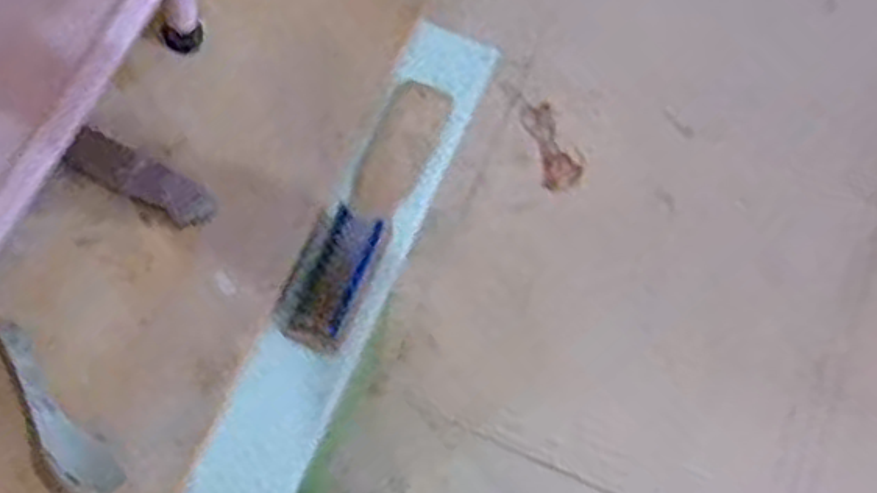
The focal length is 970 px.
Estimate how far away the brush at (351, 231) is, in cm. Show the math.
Edge pixels: (427, 85), (300, 343)
Actual size parallel to the image plane ≈ 19.3 cm
Size in pixels = √((427 - 300)² + (343 - 85)²) = 288 px
Distance = focal length × actual size / size in pixels = 970 × 19.3 / 288 = 65.0 cm
